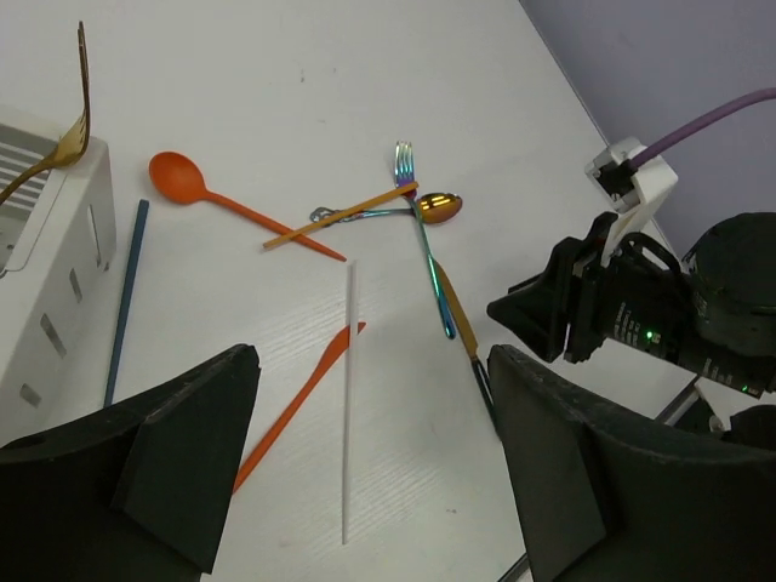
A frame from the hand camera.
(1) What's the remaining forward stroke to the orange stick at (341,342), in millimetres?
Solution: 144 mm
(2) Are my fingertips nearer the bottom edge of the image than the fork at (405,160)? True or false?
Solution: true
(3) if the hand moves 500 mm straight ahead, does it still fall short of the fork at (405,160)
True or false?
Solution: false
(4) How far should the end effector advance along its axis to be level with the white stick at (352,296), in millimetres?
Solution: 187 mm
